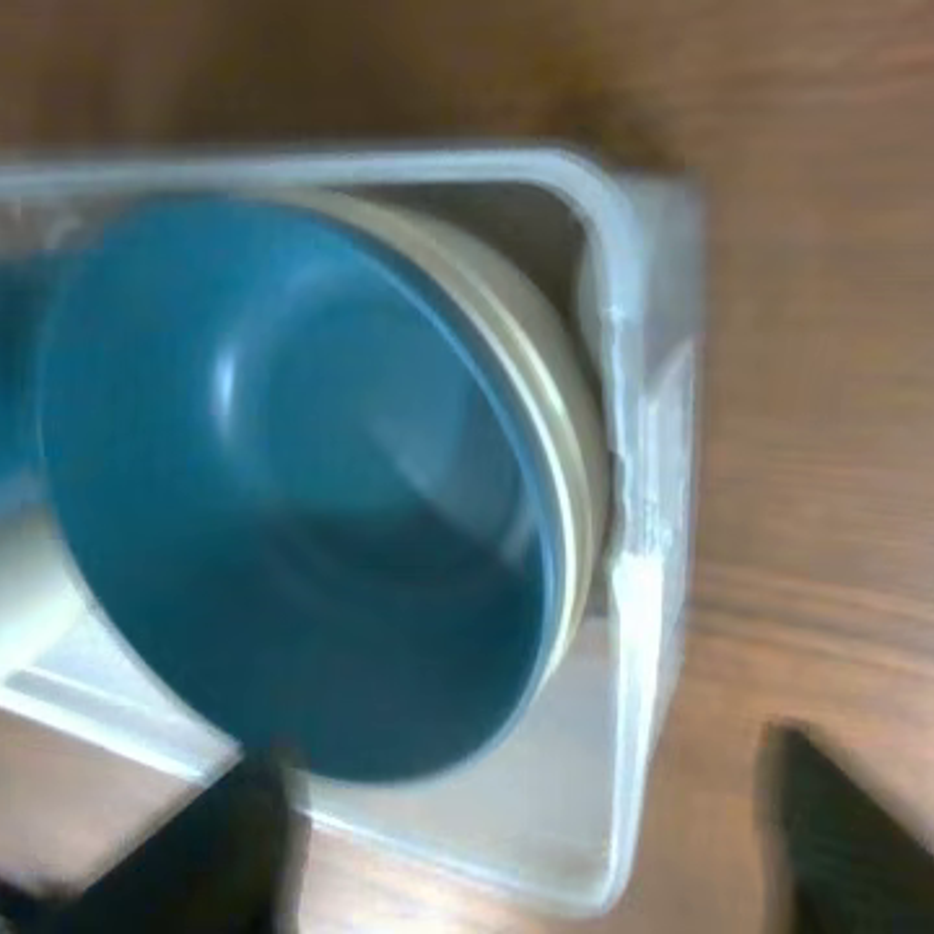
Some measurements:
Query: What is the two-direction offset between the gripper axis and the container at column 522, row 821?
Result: 0.3 cm to the right and 11.8 cm down
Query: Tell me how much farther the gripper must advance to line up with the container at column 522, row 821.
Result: about 10.1 cm
